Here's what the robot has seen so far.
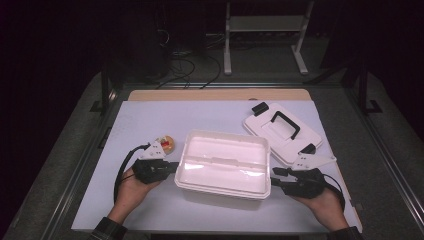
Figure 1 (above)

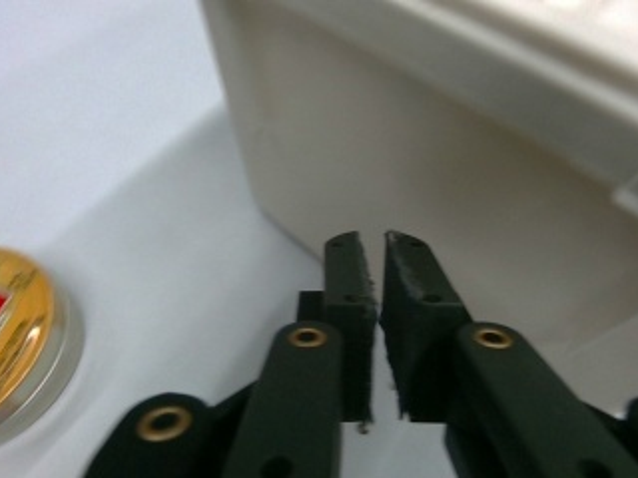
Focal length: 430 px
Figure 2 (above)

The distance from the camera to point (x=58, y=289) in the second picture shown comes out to 16.5 cm.
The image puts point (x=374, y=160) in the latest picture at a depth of 11.8 cm.
